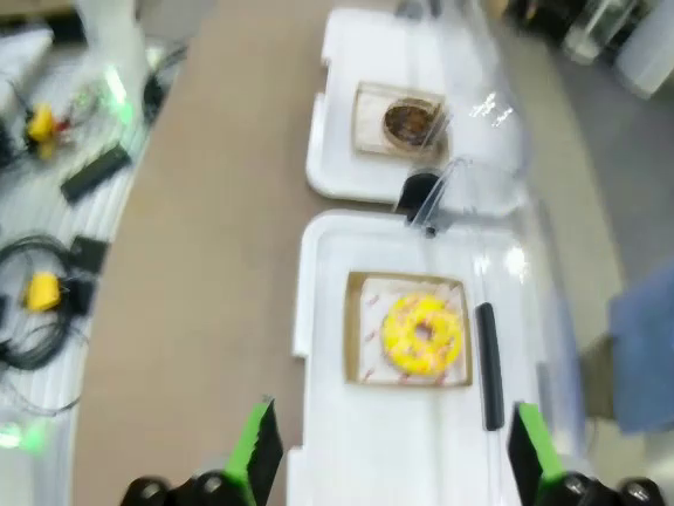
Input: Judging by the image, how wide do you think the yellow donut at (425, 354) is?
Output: About 90 mm
